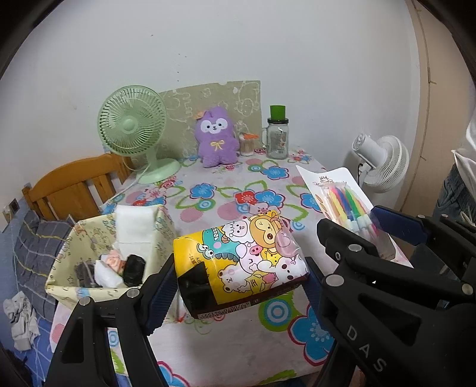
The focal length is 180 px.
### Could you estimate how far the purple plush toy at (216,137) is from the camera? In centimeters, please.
Looks like 56.5 centimeters.

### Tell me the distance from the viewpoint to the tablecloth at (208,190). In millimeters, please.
Close to 476 millimeters.

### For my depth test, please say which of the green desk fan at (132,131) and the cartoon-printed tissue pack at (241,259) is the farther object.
The green desk fan is the farther one.

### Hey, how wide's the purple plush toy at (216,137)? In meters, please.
It measures about 0.129 meters.

